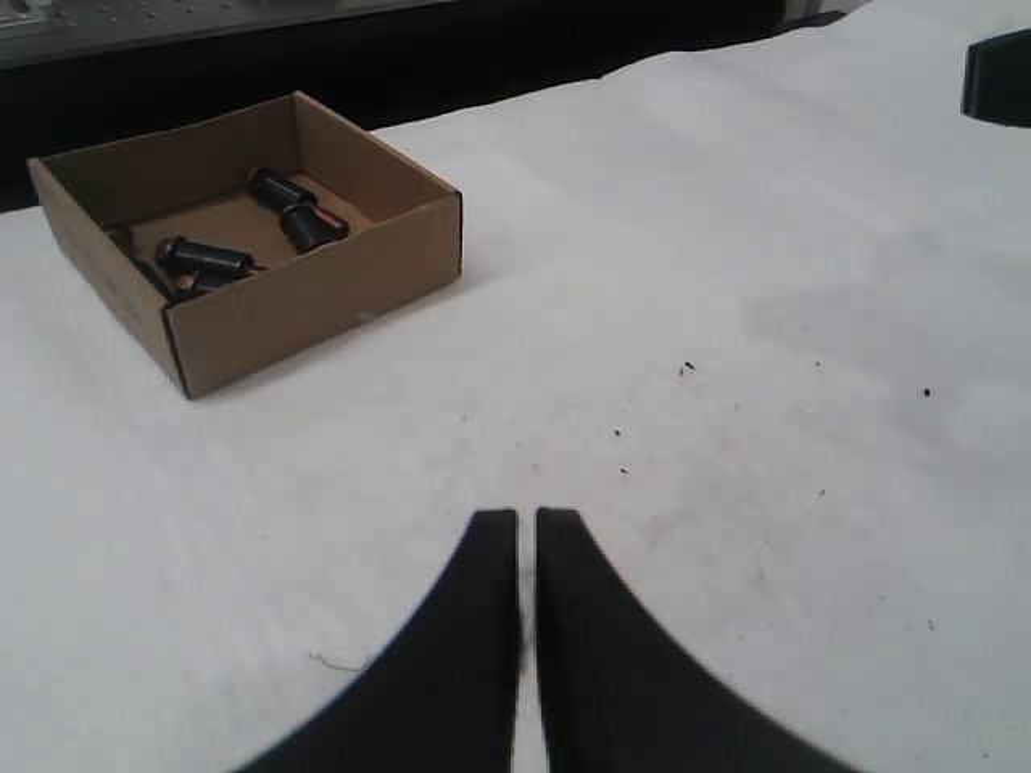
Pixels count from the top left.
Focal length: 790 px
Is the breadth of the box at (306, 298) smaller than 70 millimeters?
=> no
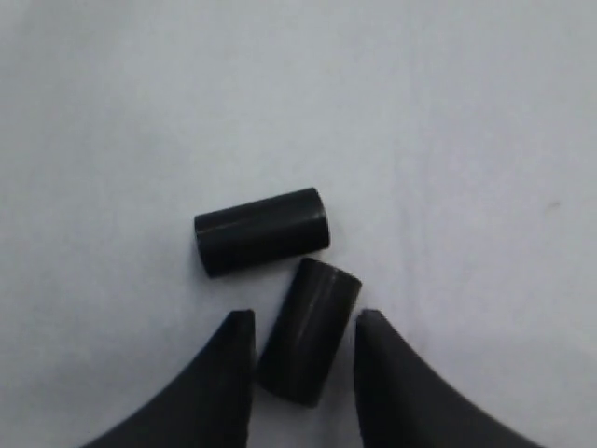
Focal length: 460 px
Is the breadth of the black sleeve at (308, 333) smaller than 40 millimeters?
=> yes
